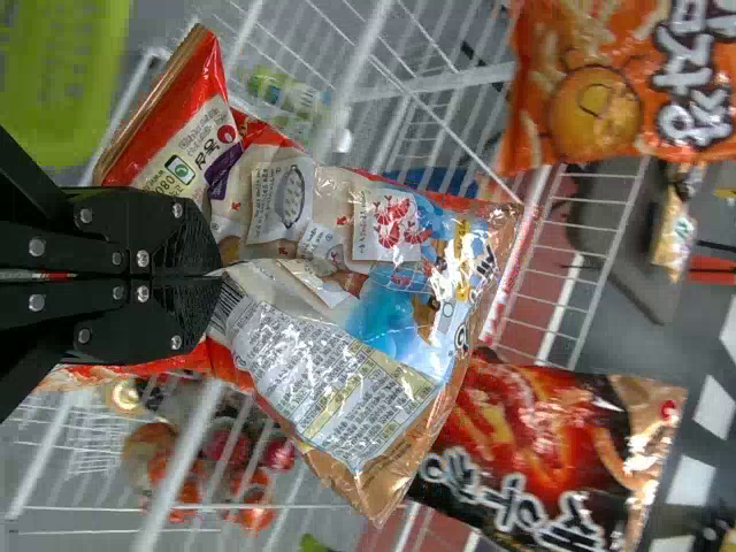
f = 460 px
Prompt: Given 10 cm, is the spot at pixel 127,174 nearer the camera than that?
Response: No

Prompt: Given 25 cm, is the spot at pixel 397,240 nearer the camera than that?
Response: Yes

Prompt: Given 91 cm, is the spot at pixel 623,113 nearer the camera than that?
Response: Yes

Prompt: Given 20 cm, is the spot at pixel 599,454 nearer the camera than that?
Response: No

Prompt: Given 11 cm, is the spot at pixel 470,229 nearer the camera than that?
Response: No

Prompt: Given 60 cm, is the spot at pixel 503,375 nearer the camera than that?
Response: Yes

